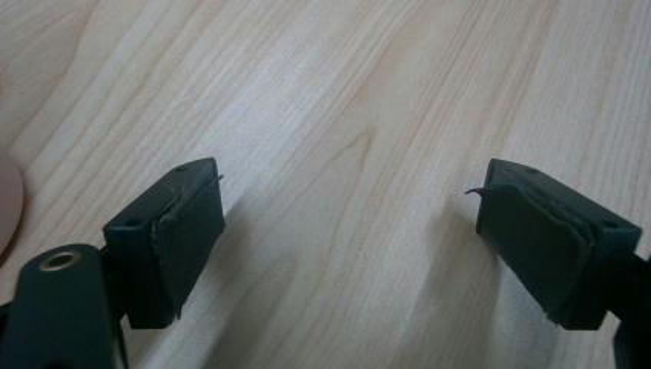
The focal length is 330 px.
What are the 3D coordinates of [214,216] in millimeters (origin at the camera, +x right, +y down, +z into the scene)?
(-29, 8, 88)

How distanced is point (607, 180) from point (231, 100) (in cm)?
13.1

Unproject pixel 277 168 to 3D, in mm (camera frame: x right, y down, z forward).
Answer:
(-16, -5, 110)

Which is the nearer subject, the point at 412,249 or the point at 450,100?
the point at 412,249

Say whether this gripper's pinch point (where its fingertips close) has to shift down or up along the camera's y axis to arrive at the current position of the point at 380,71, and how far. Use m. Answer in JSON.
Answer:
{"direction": "up", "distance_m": 0.045}

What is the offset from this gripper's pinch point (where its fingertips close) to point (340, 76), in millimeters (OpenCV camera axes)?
(-4, -43, 14)

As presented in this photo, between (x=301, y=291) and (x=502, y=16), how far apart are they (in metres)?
0.138

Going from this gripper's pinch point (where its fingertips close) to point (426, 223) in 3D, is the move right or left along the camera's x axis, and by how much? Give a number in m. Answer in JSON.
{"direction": "right", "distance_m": 0.021}

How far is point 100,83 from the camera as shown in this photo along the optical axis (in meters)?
0.124

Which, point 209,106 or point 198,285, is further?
point 209,106

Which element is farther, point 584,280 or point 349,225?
point 349,225

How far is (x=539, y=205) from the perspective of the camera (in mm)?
72

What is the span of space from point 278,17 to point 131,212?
0.107m

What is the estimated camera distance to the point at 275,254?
0.324 ft

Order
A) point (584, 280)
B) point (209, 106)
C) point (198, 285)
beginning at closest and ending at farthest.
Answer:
1. point (584, 280)
2. point (198, 285)
3. point (209, 106)

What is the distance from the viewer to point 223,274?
0.316ft

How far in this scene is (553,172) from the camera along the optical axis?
0.362ft

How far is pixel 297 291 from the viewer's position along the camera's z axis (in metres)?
0.094

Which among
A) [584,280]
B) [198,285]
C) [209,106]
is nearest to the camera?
[584,280]

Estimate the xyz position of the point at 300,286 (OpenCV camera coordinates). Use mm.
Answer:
(-7, 29, 95)

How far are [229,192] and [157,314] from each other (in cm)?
4.7

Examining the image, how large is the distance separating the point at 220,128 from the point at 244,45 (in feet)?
0.129

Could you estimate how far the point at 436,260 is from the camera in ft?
0.323

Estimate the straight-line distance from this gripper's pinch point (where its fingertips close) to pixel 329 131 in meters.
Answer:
0.023

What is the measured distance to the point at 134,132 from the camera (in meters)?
0.115

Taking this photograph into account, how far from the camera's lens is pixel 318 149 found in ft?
0.370
